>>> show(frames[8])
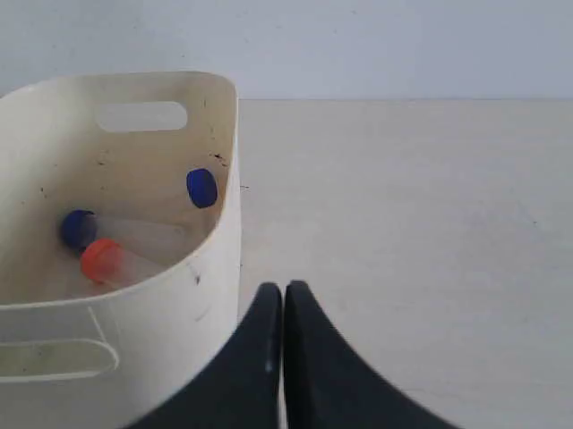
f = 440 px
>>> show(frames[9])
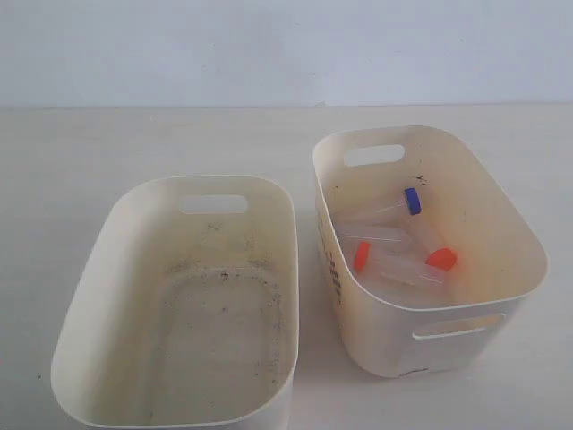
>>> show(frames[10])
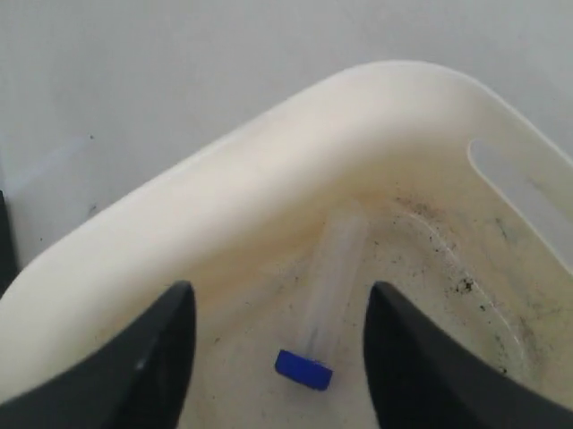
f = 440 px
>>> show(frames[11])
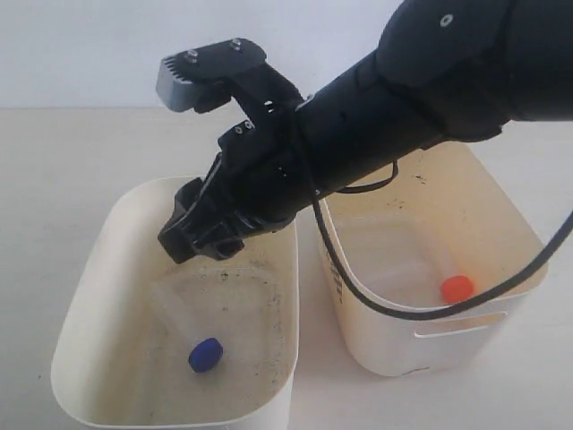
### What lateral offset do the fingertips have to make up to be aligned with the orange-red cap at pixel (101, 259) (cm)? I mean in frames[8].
left: 14.6

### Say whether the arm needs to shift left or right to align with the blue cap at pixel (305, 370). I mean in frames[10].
right

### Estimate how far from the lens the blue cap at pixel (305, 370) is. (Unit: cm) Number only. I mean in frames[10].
27.9

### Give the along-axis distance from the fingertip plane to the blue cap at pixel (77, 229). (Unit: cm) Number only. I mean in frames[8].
25.6

